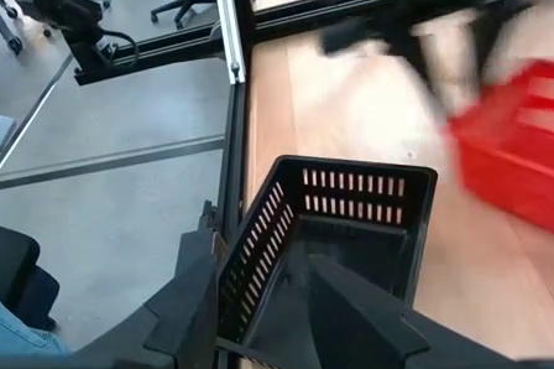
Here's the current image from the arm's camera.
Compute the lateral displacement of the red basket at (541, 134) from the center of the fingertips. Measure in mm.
That's 252 mm to the right.
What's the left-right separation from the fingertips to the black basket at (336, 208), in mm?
Maybe 78 mm to the right.
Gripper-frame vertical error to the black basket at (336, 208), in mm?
Move 58 mm down.
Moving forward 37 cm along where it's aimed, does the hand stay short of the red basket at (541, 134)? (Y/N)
N.
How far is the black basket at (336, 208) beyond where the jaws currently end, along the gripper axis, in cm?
About 21.2 cm along the axis.
